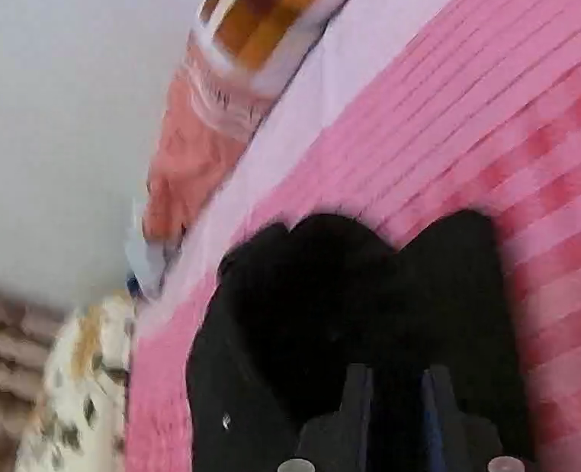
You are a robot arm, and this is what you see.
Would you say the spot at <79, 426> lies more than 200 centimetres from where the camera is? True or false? False.
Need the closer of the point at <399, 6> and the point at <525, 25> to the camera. Looking at the point at <399, 6> and the point at <525, 25>, the camera sits closer to the point at <525, 25>.
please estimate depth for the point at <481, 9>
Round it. The point at <481, 9> is at a depth of 23 centimetres.
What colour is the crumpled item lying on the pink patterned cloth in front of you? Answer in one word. Black
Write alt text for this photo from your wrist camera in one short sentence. A blurry view of crumpled black fabric on a pink and white patterned cloth, with other colourful fabrics behind it.
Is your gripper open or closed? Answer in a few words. It looks open.
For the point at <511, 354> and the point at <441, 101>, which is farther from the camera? Between the point at <511, 354> and the point at <441, 101>, the object deeper in the scene is the point at <441, 101>.
